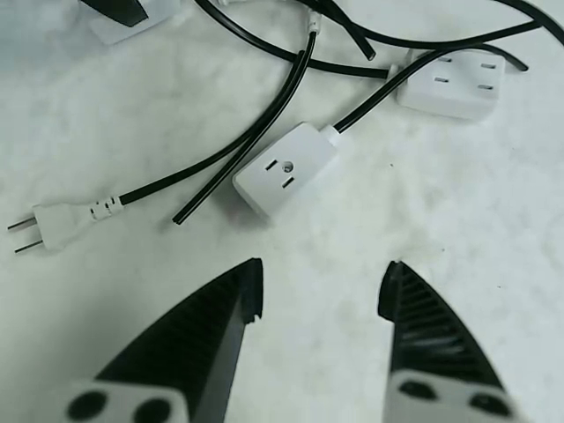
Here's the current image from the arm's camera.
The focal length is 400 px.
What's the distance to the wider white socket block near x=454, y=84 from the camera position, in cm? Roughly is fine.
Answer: 20 cm.
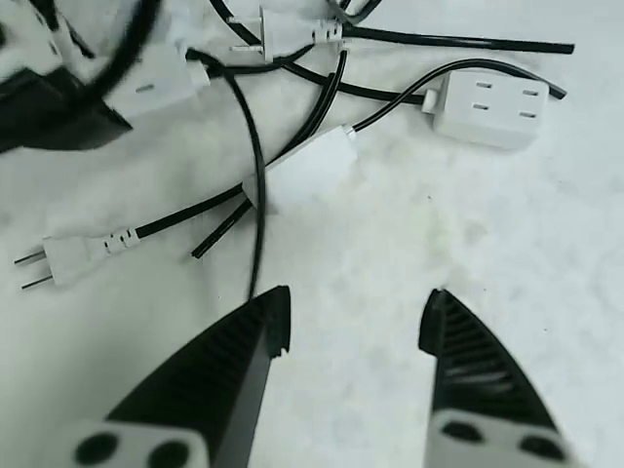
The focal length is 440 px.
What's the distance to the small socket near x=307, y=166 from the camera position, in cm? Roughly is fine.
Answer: 19 cm.
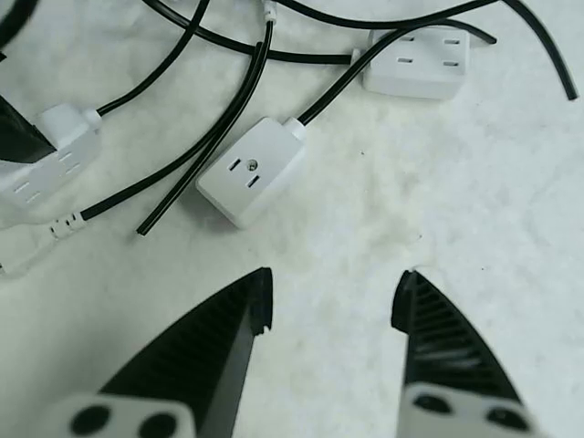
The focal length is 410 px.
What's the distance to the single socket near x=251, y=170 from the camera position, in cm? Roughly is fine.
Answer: 19 cm.
